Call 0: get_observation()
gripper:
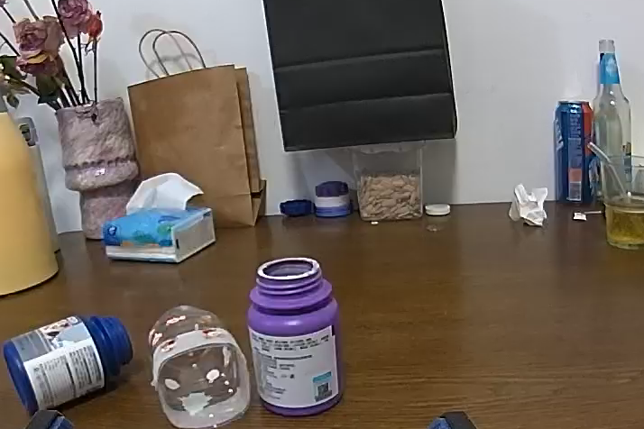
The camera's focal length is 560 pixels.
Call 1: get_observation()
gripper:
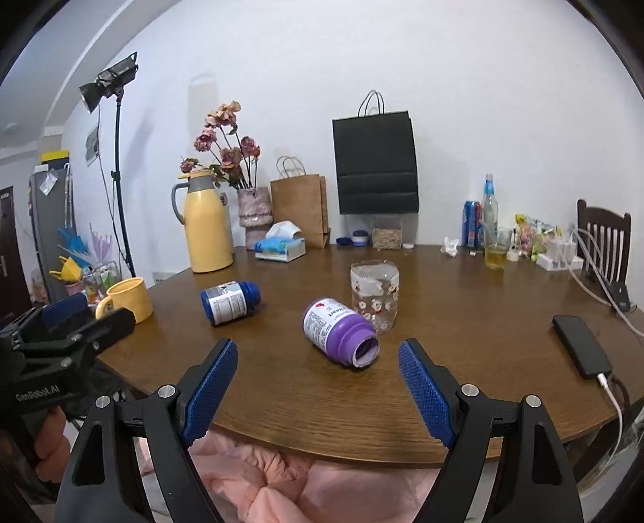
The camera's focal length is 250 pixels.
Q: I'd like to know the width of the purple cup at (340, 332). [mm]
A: 62
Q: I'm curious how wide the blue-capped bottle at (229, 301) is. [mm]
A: 65
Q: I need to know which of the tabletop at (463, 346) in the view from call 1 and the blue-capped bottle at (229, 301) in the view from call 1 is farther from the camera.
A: blue-capped bottle
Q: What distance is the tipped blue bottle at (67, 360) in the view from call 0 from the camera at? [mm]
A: 401
